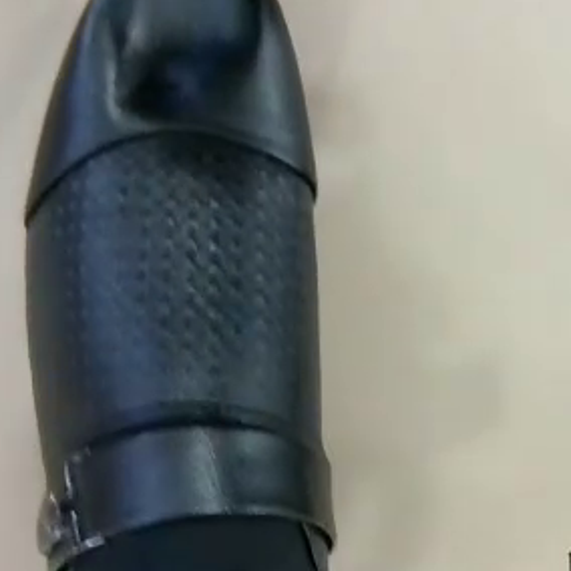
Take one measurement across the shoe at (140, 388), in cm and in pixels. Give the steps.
Physical size ≈ 7.6 cm
Edge pixels: (35, 394), (318, 379)
Size in pixels = sqrt((318 - 35)^2 + (394 - 379)^2) = 283 px
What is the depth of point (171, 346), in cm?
17.0
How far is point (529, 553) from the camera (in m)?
0.290
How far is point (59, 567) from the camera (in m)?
0.169
